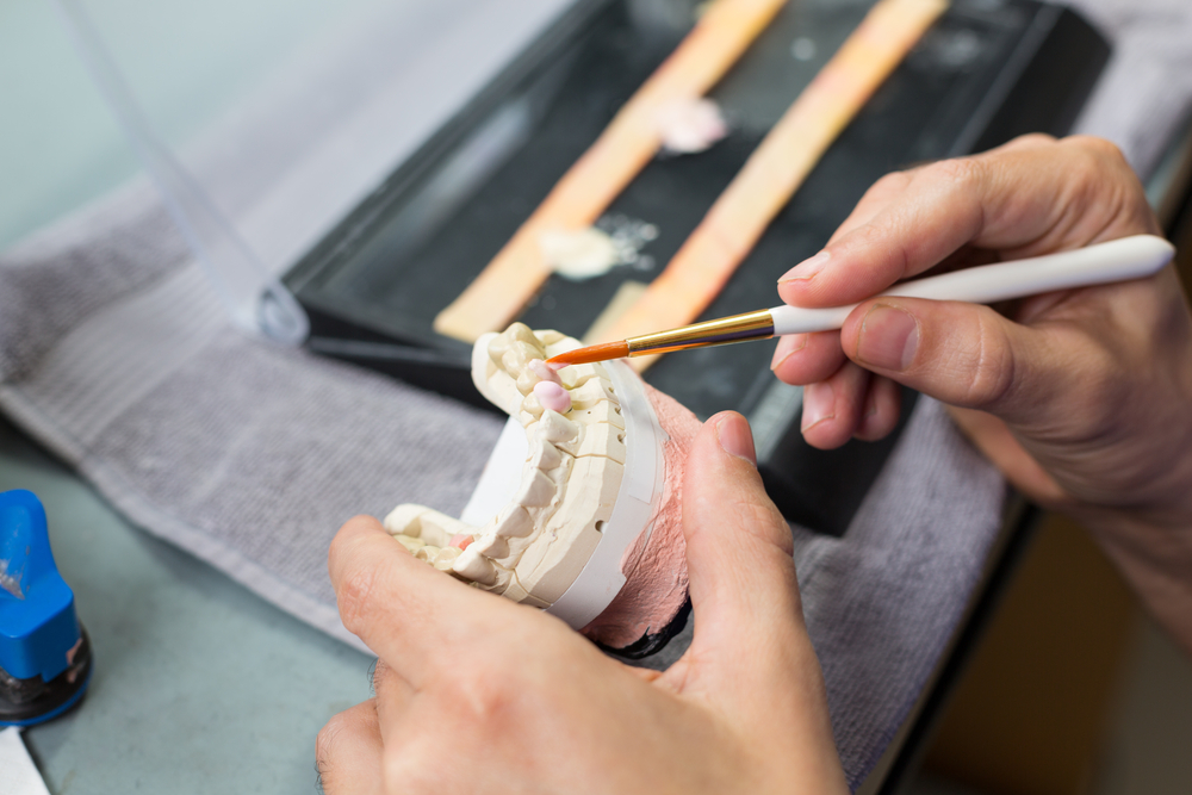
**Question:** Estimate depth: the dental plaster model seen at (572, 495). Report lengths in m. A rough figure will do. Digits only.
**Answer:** 0.26

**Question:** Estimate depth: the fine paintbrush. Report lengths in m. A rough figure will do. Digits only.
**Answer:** 0.29

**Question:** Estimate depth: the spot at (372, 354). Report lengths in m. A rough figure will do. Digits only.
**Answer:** 0.38

